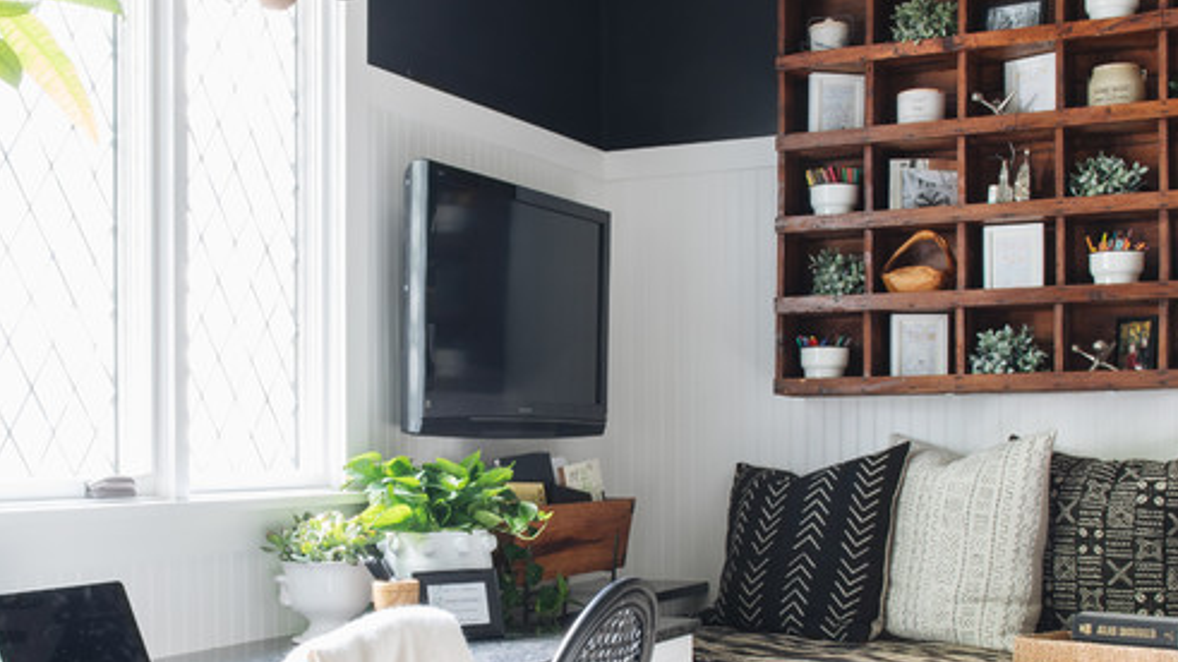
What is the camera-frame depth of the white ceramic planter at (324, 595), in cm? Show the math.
Edges: (279, 599), (370, 599)
Actual size across the line of sight ≈ 17.7 cm
Apparent size = 370 − 279 = 91 px
Focal length ≈ 1640 px
Distance = focal length × actual size / apparent size = 1640 × 17.7 / 91 = 319.0 cm
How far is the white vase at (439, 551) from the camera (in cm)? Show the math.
Edges: (381, 551), (497, 546)
Actual size across the line of sight ≈ 22.8 cm
Apparent size = √((497 − 381)² + (551 − 546)²) = 116 px
Distance = focal length × actual size / apparent size = 1640 × 22.8 / 116 = 322.3 cm
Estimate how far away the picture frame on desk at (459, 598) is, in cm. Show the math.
Edges: (420, 599), (500, 599)
Actual size across the line of sight ≈ 15.5 cm
Apparent size = 500 − 420 = 80 px
Distance = focal length × actual size / apparent size = 1640 × 15.5 / 80 = 317.8 cm
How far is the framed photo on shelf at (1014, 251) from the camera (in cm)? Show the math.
Edges: (1014, 222), (1014, 288)
Actual size across the line of sight ≈ 16.7 cm
Apparent size = 288 − 222 = 66 px
Distance = focal length × actual size / apparent size = 1640 × 16.7 / 66 = 415.0 cm
